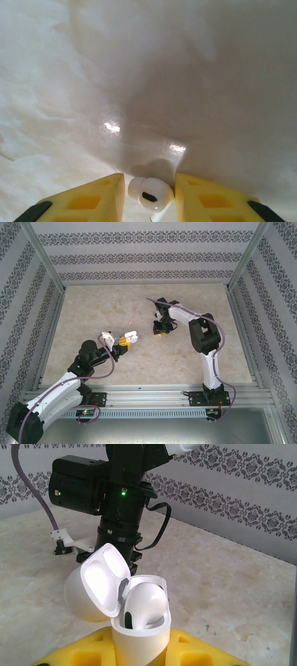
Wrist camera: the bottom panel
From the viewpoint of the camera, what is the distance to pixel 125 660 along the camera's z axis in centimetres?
6.9

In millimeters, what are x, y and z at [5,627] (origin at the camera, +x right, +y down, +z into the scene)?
(-210, 107, 303)

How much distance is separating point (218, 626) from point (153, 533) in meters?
0.345

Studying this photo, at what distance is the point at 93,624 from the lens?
33.8 centimetres

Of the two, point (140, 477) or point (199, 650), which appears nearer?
point (199, 650)

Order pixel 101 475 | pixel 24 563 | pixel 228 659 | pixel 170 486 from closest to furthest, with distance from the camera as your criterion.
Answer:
pixel 228 659 < pixel 101 475 < pixel 24 563 < pixel 170 486

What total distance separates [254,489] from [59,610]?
0.633 metres

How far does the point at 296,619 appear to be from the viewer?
16.90 inches

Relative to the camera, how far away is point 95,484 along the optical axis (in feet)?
0.925

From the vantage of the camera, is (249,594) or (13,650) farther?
(249,594)

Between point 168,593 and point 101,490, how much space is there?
0.237 meters

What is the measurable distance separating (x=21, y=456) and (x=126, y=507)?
46.1 cm

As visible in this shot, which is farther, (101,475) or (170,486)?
(170,486)

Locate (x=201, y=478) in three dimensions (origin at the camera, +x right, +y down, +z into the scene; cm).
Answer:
(17.7, -25.7, 73.7)

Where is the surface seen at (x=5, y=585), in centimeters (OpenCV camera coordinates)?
(-25.6, 5.4, 37.2)

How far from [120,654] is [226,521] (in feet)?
2.441

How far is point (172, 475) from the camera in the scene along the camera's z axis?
0.789m

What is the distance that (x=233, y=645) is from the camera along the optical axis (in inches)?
13.73

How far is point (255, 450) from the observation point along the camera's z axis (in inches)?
24.77

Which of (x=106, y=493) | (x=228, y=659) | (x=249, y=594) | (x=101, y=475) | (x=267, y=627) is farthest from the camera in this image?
(x=249, y=594)

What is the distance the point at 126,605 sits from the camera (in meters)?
0.075

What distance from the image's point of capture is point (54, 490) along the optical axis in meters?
0.282

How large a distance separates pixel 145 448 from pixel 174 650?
0.746ft
